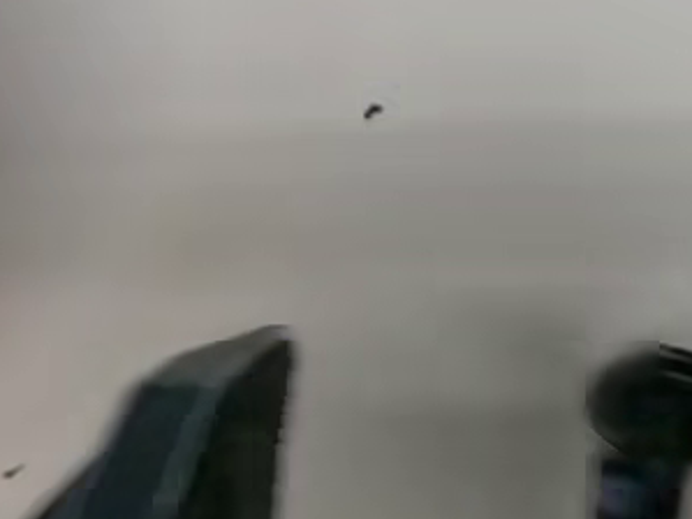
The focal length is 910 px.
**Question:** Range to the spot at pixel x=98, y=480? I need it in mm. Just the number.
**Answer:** 68

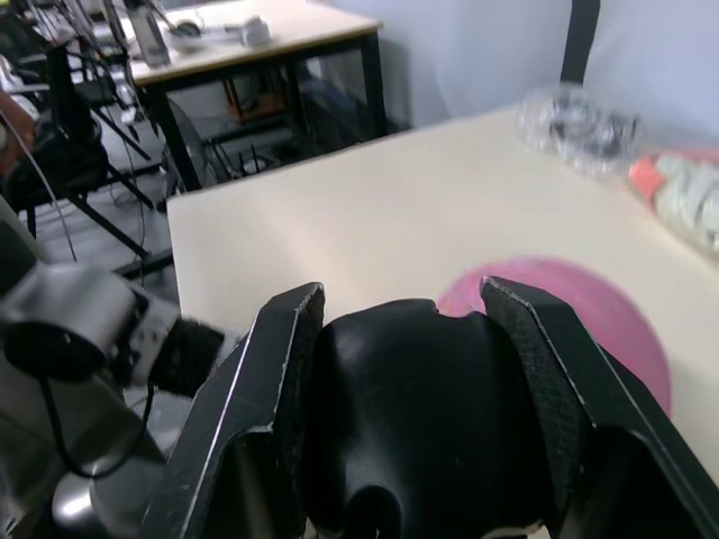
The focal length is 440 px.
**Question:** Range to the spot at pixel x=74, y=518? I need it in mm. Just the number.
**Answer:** 418

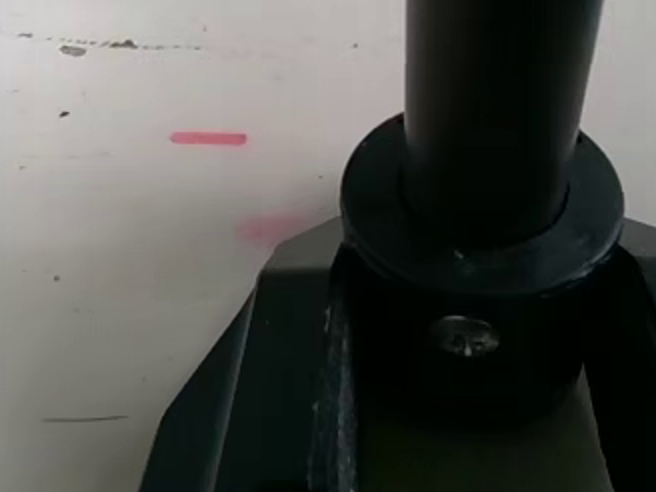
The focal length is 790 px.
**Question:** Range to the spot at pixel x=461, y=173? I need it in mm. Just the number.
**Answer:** 69

